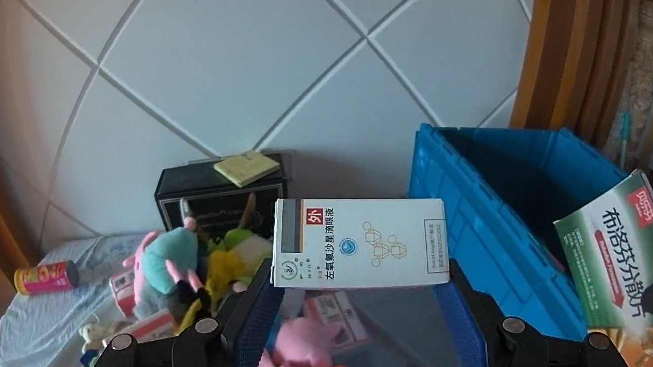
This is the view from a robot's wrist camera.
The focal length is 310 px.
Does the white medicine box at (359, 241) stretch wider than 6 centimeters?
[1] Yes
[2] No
2
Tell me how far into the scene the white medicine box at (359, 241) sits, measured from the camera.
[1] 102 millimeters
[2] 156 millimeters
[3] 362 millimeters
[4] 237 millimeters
1
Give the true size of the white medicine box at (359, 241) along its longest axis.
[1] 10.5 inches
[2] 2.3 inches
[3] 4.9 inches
2
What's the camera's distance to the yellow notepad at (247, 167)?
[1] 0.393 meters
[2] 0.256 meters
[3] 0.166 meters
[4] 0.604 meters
4
